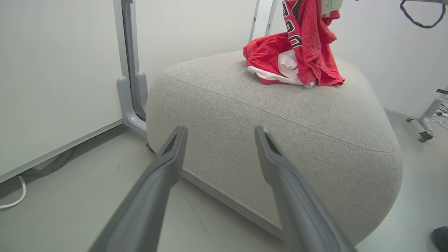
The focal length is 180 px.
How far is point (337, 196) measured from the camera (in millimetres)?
278

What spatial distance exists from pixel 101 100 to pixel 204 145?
43.8cm

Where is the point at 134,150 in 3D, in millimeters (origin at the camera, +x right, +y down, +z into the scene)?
(-335, 92, 669)

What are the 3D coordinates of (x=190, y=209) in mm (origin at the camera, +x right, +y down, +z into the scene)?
(-93, 235, 510)

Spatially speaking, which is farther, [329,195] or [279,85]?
[279,85]

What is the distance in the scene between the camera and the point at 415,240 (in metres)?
0.49

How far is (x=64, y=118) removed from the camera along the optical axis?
509 millimetres

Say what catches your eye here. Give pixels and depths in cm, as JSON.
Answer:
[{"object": "clothing", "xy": [299, 57], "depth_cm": 34.7}, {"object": "lettered garment", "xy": [303, 35], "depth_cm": 33.5}]

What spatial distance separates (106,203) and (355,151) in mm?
598

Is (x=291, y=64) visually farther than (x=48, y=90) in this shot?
No

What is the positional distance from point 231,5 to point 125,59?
30.20 inches

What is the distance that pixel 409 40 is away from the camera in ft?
3.14

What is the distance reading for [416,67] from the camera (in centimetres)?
100.9

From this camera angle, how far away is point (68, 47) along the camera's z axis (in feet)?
1.48

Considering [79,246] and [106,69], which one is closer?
[79,246]

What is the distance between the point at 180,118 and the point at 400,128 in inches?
58.35

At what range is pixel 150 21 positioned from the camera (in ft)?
2.06

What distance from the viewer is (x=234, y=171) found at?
0.37m
